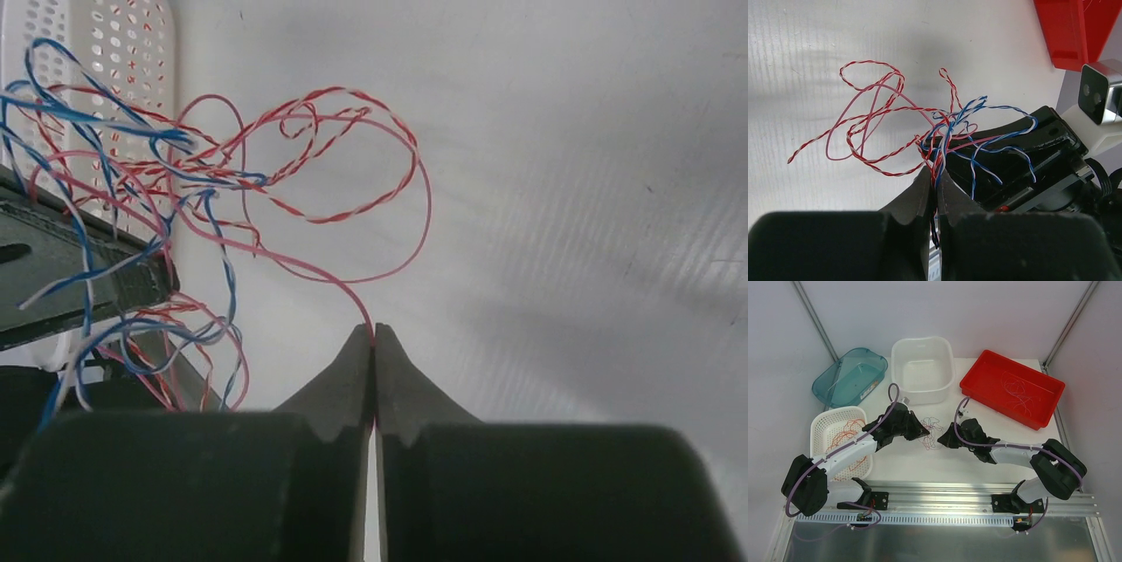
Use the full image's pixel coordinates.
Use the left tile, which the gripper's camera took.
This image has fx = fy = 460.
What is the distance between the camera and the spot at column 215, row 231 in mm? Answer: Approximately 326mm.
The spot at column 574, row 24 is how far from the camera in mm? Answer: Approximately 172mm.
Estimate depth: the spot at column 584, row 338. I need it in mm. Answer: Looks like 174mm.
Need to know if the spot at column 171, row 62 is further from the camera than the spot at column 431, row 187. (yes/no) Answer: Yes.
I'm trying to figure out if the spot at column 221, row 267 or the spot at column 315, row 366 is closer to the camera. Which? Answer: The spot at column 315, row 366 is nearer.
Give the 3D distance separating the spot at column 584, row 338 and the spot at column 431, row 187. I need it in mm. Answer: roughly 95mm
